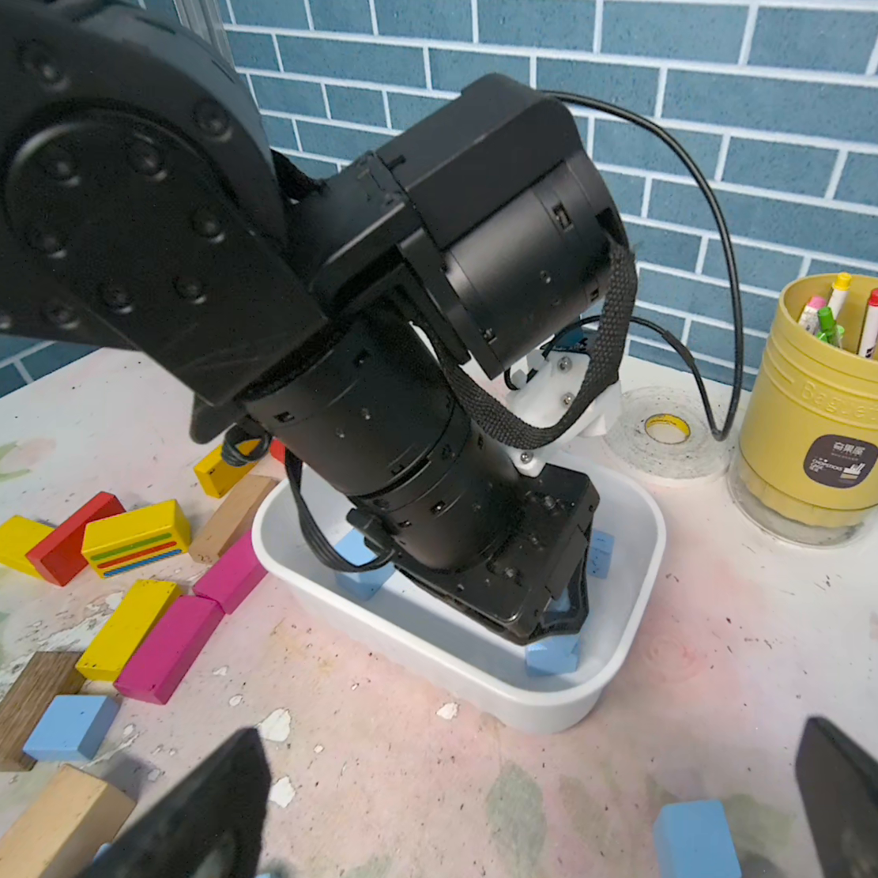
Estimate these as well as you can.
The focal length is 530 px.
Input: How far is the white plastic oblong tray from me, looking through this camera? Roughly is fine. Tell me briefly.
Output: 27 cm from the camera.
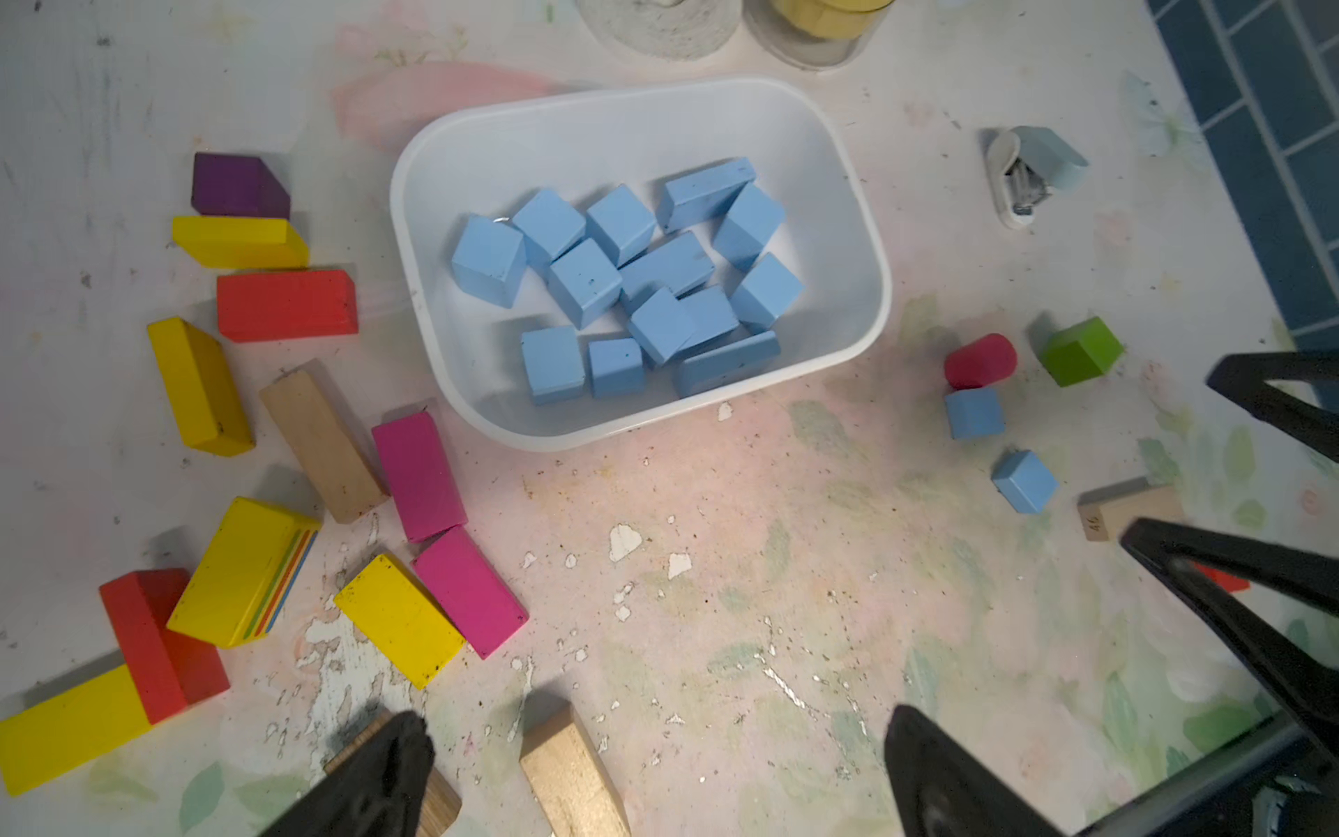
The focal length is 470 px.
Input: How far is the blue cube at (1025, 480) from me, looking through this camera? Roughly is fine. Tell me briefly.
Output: 33 cm from the camera.
